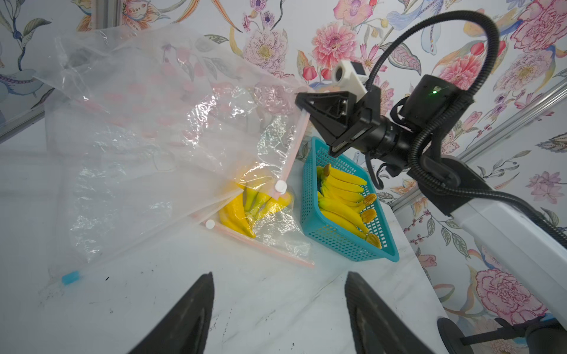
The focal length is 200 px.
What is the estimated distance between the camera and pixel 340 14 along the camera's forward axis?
1.625ft

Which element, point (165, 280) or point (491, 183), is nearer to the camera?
point (165, 280)

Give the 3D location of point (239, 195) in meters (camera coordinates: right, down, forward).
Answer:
(-0.079, 0.041, 0.386)

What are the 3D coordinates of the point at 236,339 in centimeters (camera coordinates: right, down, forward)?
(-6.5, 23.1, 29.3)

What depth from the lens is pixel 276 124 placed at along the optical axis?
29.9cm

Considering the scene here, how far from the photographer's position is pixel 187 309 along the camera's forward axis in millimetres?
71

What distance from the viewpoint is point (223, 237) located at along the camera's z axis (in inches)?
15.03

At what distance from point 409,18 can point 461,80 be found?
0.279m

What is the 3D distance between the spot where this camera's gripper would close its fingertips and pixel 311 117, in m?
0.216

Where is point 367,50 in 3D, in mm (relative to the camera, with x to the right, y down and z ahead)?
(241, -315, 550)

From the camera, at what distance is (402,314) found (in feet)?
1.720

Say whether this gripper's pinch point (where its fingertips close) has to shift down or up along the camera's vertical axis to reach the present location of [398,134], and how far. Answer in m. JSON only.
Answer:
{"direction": "up", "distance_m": 0.100}

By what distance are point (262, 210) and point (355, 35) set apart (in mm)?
490

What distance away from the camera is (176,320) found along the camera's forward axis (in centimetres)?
6.6

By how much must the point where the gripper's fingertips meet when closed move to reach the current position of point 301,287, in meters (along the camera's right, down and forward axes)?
(0.043, 0.171, 0.312)

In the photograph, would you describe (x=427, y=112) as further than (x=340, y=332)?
No

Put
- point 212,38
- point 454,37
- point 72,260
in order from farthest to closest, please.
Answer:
point 454,37
point 212,38
point 72,260

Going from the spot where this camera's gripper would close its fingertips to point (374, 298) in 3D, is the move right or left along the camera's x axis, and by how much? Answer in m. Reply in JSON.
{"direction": "right", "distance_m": 0.035}

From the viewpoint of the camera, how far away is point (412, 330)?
507mm

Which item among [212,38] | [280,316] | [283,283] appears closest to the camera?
[280,316]

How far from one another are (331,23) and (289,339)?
25.61 inches

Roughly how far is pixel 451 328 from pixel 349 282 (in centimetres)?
76.6

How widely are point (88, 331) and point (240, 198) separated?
24.5 centimetres

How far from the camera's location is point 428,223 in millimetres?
845

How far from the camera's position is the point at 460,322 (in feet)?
2.168

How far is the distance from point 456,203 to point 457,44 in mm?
565
